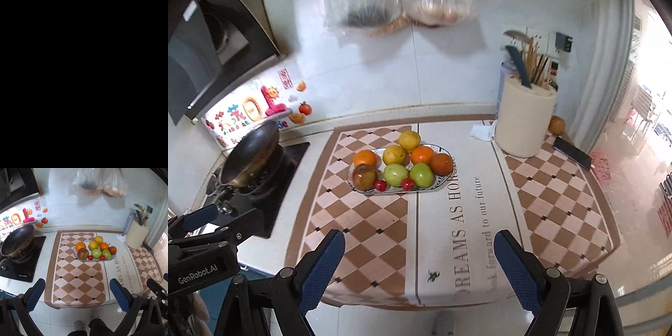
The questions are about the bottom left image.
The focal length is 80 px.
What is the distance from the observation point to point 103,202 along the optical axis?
1.647 feet

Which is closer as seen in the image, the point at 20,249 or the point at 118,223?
the point at 20,249

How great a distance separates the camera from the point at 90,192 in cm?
40.2

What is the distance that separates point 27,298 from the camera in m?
0.058

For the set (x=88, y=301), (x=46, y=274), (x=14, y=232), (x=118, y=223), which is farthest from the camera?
(x=118, y=223)

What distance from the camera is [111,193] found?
14.90 inches

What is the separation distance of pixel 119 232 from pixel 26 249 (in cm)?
78.7

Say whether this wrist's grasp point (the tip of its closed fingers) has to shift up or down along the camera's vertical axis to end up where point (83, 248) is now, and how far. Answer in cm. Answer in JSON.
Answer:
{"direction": "up", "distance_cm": 6.1}

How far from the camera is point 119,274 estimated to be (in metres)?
0.427

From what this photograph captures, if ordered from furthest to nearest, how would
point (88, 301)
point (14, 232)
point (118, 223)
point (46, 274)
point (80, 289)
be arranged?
point (118, 223) > point (14, 232) > point (46, 274) > point (80, 289) > point (88, 301)

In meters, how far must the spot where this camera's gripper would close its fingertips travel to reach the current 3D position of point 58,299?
0.295

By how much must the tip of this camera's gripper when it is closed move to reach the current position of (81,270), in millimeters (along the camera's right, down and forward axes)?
(2, 63, 309)

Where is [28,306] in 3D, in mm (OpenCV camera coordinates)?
(-57, 58, 54)

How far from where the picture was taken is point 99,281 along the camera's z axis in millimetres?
399

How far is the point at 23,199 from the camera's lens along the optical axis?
1.032 feet

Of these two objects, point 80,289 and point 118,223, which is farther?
point 118,223

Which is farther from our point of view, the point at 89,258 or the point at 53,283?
the point at 89,258

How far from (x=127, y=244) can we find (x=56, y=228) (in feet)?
2.021

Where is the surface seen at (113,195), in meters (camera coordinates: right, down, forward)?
(0.199, -0.365, 0.390)

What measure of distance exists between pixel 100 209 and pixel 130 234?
30.1cm

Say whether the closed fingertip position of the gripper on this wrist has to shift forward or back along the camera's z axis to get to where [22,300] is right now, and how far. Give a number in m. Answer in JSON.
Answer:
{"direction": "back", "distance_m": 0.076}

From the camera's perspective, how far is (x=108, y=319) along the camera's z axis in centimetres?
78.1

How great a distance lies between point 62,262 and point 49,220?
385mm

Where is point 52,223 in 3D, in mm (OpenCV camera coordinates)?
(-266, -245, 613)

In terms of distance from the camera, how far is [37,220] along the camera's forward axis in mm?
553

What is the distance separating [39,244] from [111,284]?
0.599 metres

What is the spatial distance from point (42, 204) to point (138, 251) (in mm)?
849
